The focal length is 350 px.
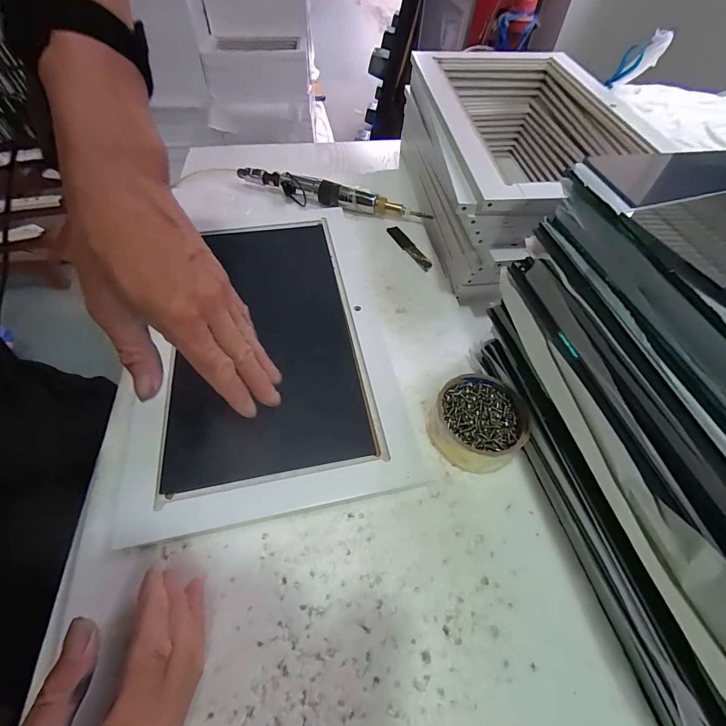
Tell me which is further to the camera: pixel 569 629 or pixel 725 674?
pixel 569 629

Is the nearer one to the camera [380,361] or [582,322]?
[582,322]

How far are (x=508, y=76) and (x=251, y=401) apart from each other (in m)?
0.665

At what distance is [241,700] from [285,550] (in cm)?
9.0

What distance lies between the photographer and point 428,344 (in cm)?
41.8

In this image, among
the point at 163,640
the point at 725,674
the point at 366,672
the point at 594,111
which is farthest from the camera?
the point at 594,111

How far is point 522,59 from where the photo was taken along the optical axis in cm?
56.1

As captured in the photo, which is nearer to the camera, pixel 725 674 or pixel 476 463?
pixel 725 674

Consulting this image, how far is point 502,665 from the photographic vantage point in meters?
0.247

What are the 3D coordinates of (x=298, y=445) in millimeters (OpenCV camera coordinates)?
(-64, 81, 350)

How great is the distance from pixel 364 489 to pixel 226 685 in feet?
0.513

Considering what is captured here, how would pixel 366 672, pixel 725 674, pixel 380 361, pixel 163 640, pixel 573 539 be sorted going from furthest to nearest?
pixel 380 361 → pixel 573 539 → pixel 366 672 → pixel 163 640 → pixel 725 674

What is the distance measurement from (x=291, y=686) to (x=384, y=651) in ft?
0.217

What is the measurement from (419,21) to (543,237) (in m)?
2.246

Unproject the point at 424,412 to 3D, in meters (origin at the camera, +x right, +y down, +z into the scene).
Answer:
(0.064, 0.051, 0.365)

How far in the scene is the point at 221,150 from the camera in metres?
0.745

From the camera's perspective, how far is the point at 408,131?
669 millimetres

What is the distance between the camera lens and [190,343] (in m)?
0.235

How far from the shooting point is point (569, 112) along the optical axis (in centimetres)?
53.3

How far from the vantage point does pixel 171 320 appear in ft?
0.741

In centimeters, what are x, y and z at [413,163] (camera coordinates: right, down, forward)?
(10.3, -40.6, 72.2)

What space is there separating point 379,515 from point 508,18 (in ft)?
4.670

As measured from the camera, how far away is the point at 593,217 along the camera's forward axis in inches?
9.59
